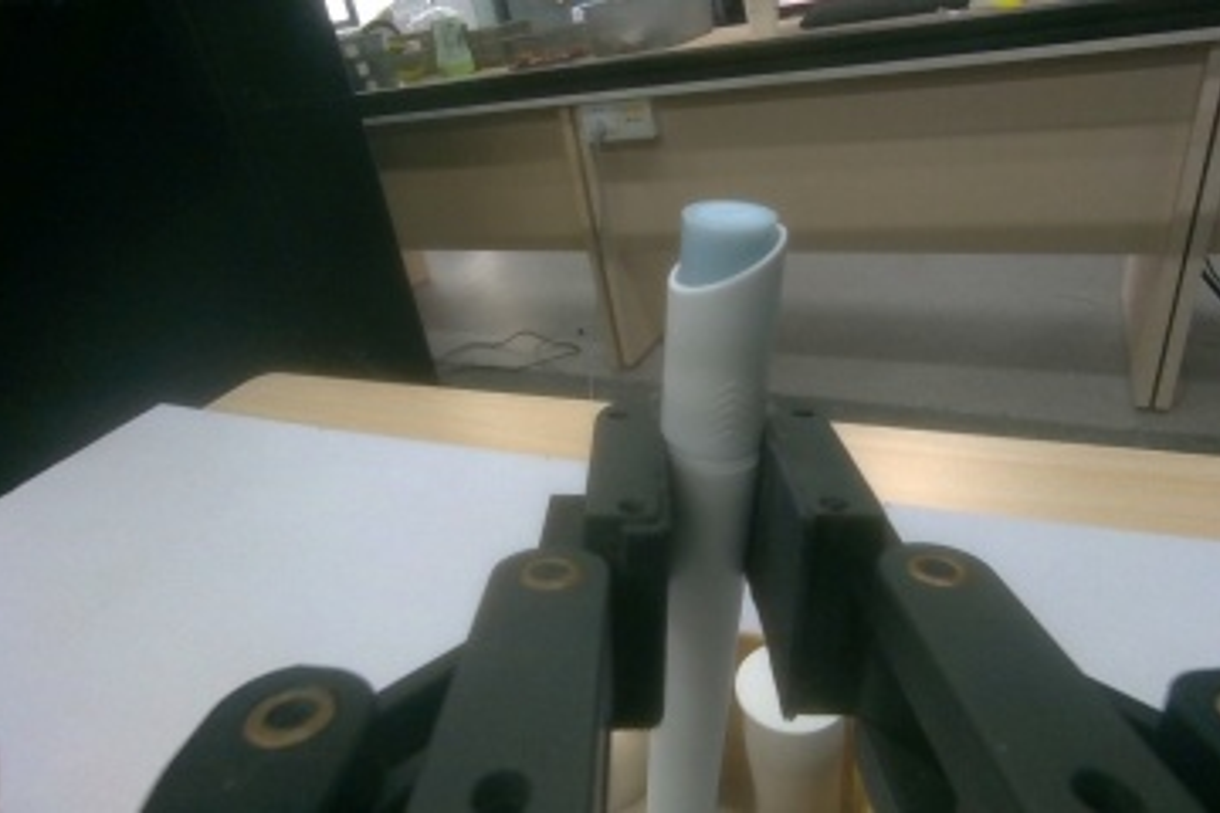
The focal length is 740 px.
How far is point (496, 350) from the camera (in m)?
2.213
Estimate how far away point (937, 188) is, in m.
1.429
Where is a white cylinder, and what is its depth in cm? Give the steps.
Location: (791, 746)
Edge pixels: (743, 730), (842, 730)
Size in pixels = 842 - 743 = 99 px
Actual size ≈ 2.2 cm
Depth = focal length * actual size / size in pixels = 740 * 2.2 / 99 = 16.4 cm
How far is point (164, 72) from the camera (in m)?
1.159
